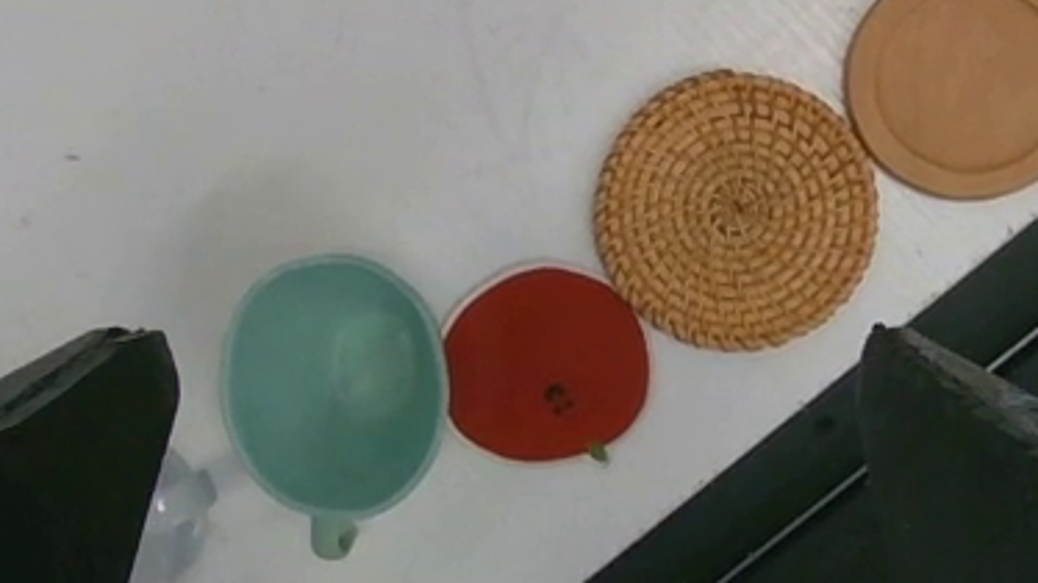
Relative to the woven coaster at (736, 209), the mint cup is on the left in the image.
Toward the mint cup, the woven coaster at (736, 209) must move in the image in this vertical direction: down.
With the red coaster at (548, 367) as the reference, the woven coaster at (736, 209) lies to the right in the picture.
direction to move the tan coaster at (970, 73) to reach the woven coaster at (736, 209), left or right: left
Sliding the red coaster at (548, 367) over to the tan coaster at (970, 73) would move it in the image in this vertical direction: up.
